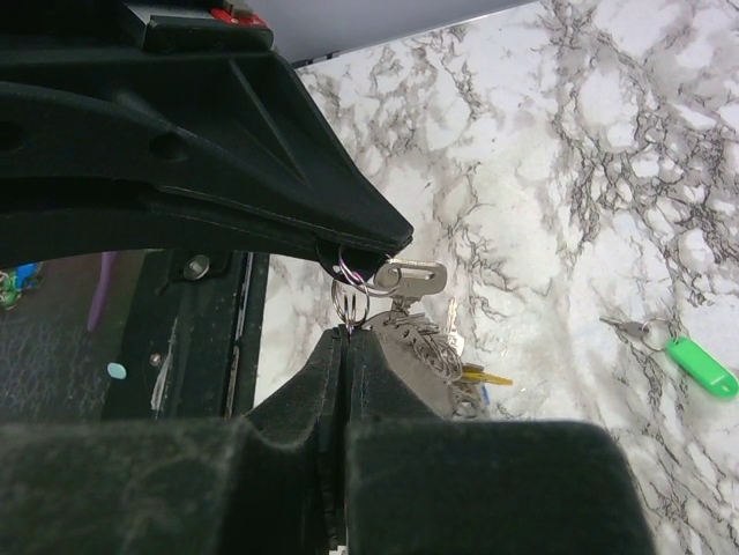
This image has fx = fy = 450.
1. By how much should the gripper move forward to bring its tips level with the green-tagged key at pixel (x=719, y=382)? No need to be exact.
6 centimetres
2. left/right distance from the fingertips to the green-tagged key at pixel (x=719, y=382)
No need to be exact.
Right by 23 centimetres
